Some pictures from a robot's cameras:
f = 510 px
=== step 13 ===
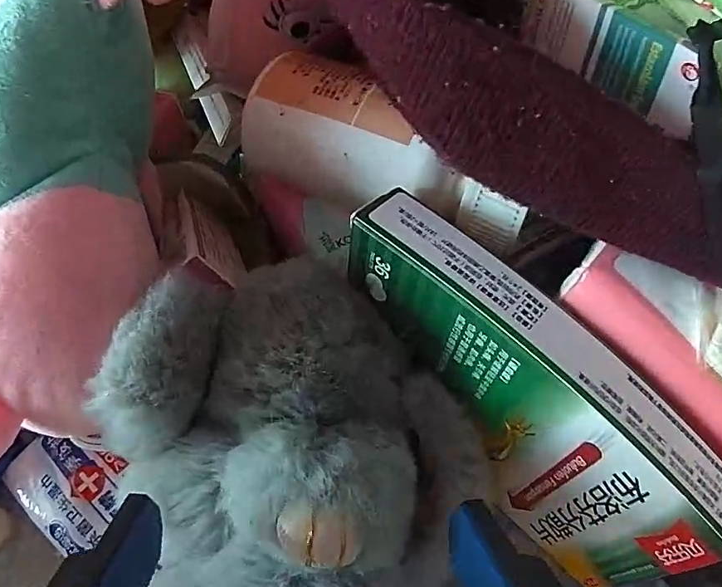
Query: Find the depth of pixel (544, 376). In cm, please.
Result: 12.1
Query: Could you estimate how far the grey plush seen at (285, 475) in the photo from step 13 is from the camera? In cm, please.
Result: 11.4
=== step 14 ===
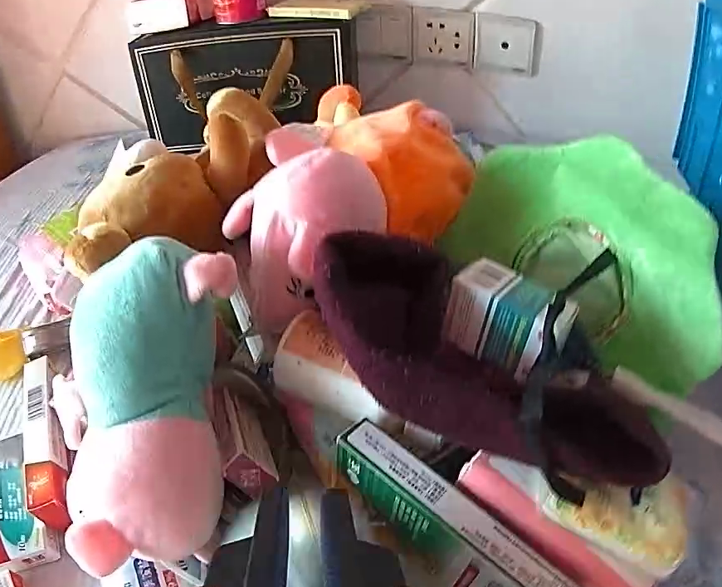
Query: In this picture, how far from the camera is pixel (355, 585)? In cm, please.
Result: 8.3
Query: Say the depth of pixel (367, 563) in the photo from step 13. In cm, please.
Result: 11.5
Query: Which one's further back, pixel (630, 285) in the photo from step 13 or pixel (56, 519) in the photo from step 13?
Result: pixel (56, 519) in the photo from step 13
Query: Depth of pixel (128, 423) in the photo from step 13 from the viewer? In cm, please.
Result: 12.2
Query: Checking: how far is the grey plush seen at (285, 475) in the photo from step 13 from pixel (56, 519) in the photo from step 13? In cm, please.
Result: 10.4
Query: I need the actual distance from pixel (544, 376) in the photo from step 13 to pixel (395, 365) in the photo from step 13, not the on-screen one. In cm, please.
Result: 4.6
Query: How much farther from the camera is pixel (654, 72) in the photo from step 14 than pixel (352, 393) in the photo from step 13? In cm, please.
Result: 41.5
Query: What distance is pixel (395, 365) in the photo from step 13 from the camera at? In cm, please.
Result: 14.9
